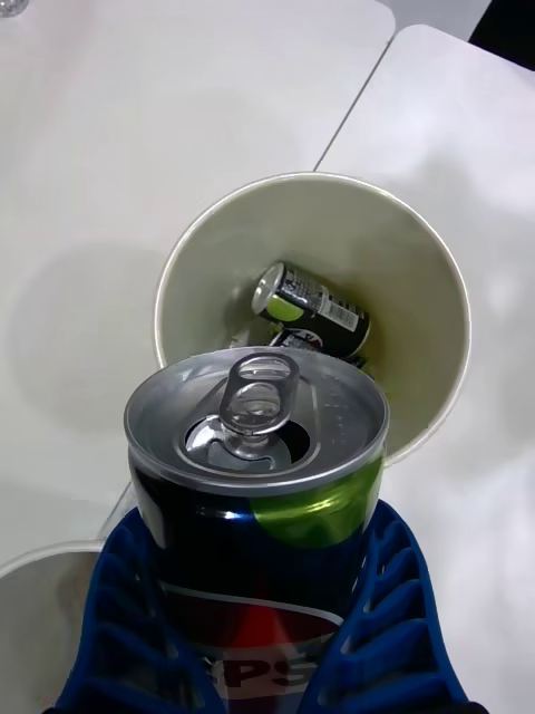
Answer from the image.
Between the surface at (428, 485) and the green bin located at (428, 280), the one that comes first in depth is the green bin located at (428, 280).
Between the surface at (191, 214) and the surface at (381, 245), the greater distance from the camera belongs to the surface at (191, 214).
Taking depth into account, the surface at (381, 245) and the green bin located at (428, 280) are 5.0 cm apart.
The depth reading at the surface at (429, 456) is 48.4 cm.
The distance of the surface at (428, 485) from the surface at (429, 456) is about 3.1 cm.
